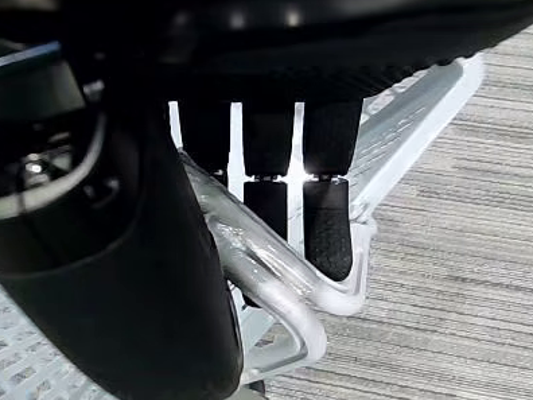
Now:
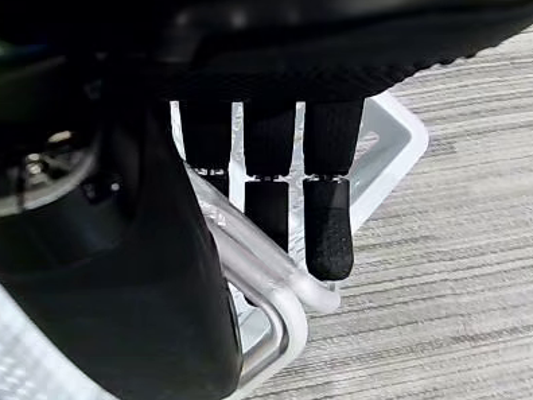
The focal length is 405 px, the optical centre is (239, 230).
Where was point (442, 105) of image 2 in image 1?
out of view
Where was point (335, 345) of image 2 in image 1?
[467, 365]
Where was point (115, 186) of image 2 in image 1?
on the gripper
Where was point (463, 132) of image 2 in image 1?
out of view
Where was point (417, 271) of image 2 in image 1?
out of view
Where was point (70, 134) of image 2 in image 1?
on the gripper
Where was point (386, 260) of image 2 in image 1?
out of view
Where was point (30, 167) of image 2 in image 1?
on the gripper
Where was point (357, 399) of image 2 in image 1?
out of view
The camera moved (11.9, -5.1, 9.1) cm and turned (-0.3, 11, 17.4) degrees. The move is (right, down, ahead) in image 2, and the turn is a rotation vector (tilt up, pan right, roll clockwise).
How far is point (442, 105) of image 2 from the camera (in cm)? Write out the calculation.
Match in image 1: out of view, so can't triangulate
Depth by eye ≈ 63.4 cm
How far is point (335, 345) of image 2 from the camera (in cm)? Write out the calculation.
Match in image 1: (467, 365)
Lens distortion: small
With the camera's turn undone = (467, 365) rotated by (0.3, -11, -17.4) degrees = (400, 294)
Disparity in x = 400 - 335 = 65 px
Pixels from centre = 400 - 239 = 161 px
Depth = (focal length × move right - pixels from centre × move ahead) / disparity = (405 × 11.9 - 161 × 9.1) / 65 = (4819.5 - 1465.1) / 65 = 3354.4 / 65 = 51.6 cm
